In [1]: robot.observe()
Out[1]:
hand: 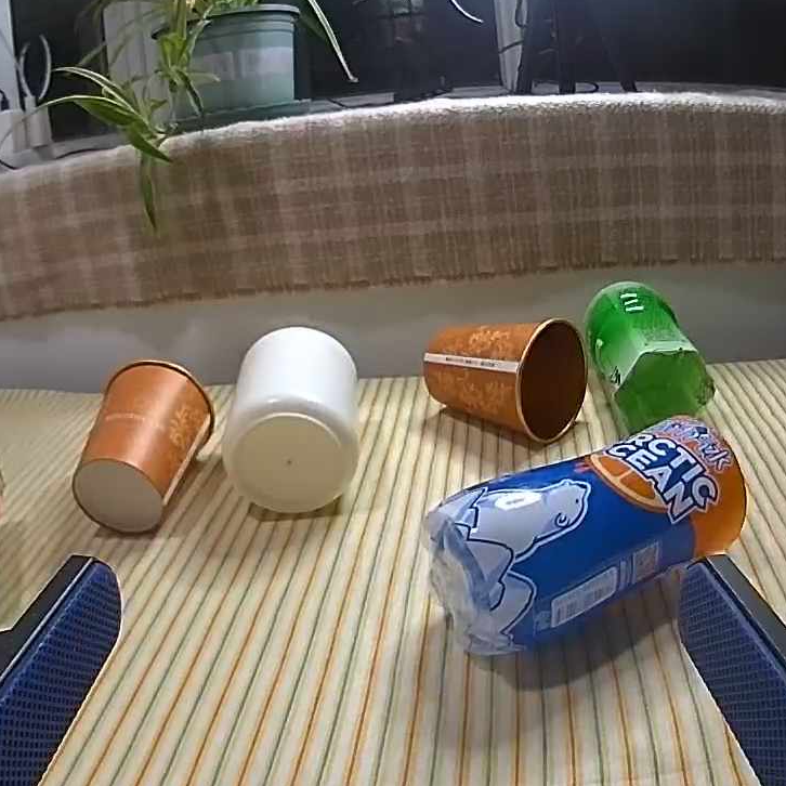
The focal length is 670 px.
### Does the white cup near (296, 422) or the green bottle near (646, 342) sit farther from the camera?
The green bottle

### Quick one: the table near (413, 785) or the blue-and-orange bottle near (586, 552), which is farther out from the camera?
The blue-and-orange bottle

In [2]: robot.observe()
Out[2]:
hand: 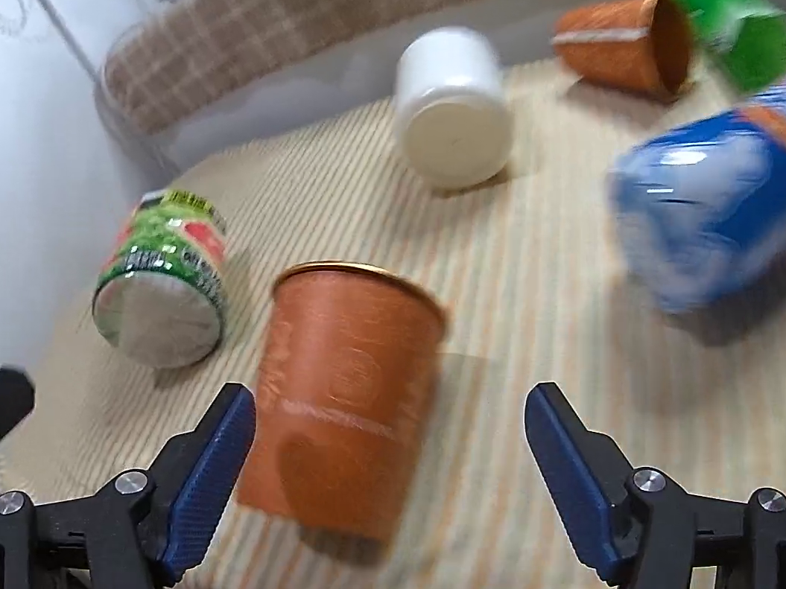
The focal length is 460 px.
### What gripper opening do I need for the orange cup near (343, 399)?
About 5.8 centimeters

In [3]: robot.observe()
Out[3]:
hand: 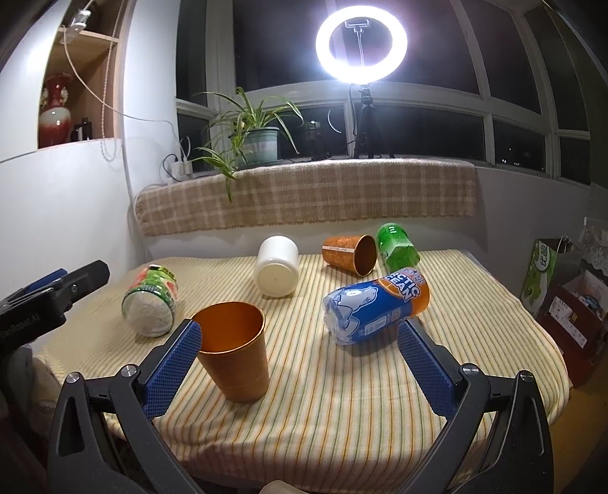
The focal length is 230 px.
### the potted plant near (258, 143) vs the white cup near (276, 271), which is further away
The potted plant

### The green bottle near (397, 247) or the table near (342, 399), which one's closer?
The table

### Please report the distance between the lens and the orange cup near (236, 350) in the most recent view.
About 15.6 centimeters

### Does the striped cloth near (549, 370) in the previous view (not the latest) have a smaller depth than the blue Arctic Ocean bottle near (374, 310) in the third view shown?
Yes

